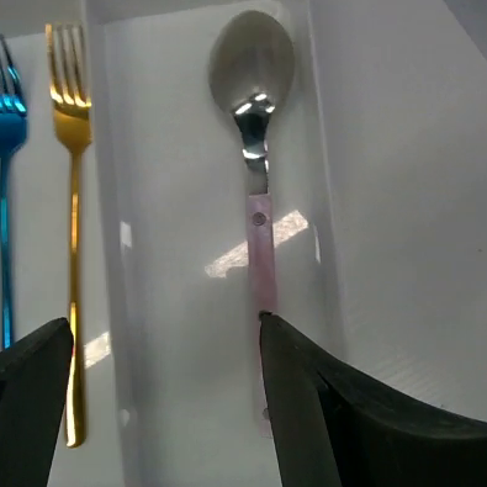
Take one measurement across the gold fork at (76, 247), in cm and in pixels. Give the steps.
Actual size ≈ 21.0 cm
Edges: (66, 25), (86, 431)
Apparent size = √((86 - 66)² + (431 - 25)²) = 406 px
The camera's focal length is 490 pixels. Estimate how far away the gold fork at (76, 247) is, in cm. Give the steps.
Depth = focal length × actual size / apparent size = 490 × 21.0 / 406 = 25.3 cm
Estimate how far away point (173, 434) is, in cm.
24.3
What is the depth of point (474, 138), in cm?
23.5
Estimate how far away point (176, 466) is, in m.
0.24
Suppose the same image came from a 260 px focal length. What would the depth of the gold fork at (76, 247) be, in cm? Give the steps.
Depth = focal length × actual size / apparent size = 260 × 21.0 / 406 = 13.4 cm
